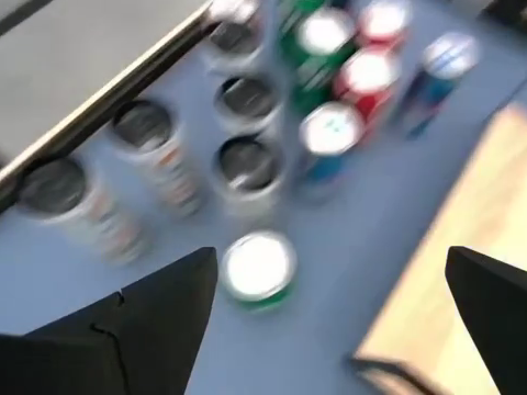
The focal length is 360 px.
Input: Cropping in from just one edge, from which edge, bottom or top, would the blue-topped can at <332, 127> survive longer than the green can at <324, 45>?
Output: top
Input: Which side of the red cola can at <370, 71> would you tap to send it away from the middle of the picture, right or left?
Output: left
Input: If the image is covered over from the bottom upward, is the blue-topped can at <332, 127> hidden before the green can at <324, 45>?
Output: yes
